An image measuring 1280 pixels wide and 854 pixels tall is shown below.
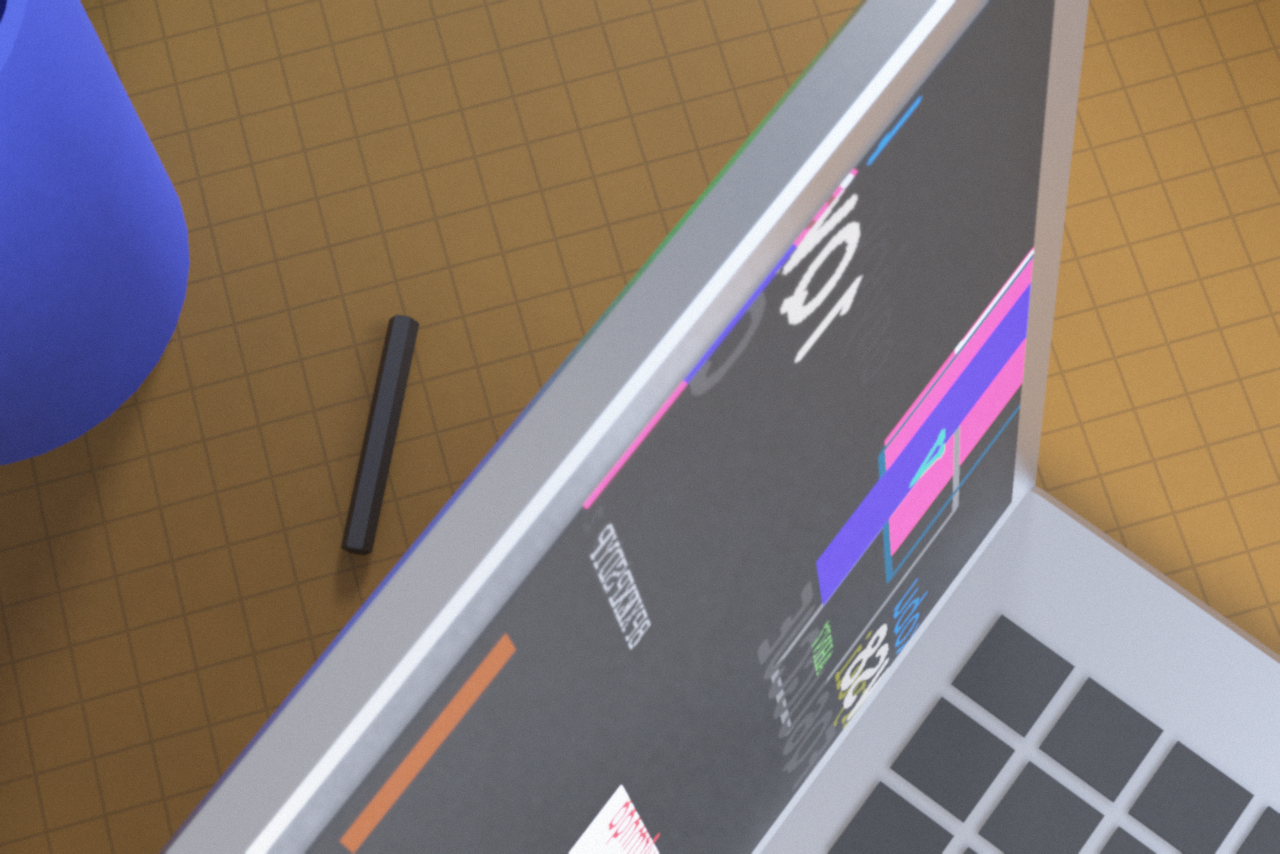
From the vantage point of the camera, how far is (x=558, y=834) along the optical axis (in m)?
0.266

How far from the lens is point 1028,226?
0.958 ft

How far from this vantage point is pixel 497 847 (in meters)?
0.248

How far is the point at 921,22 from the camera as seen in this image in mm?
218

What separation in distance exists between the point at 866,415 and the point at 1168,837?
140 mm

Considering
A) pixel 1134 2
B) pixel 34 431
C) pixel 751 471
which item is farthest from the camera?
pixel 1134 2

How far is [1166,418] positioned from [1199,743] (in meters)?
0.066

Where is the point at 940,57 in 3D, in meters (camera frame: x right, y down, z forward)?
(0.032, -0.039, 0.226)

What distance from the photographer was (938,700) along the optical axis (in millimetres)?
387

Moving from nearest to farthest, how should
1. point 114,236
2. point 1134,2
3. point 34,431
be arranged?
point 114,236 < point 34,431 < point 1134,2

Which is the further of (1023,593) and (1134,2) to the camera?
(1134,2)

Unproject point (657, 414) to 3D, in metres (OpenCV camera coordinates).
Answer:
(0.002, -0.001, 0.215)

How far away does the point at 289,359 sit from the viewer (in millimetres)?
421

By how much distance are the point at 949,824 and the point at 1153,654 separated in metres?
0.049

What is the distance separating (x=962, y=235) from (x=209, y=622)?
192 mm

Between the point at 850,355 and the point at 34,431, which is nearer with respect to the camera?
the point at 850,355

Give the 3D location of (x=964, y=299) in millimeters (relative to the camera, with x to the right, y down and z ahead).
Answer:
(43, -17, 285)

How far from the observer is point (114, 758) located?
1.300 ft

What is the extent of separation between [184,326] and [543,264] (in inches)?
2.82

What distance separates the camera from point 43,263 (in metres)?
0.356

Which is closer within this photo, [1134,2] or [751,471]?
[751,471]

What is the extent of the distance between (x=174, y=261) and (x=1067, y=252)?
0.574 ft

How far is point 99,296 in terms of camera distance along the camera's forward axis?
0.382m
